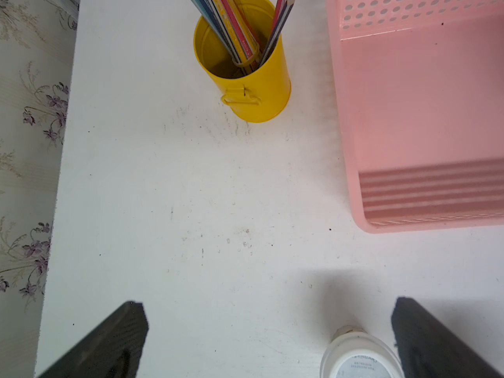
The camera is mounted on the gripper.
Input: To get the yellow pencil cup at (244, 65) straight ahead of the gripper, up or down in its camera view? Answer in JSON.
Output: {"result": "up"}
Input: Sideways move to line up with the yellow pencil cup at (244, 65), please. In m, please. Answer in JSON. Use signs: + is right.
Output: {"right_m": -0.028}
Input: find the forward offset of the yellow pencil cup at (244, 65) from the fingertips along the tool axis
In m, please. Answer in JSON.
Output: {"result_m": 0.242}
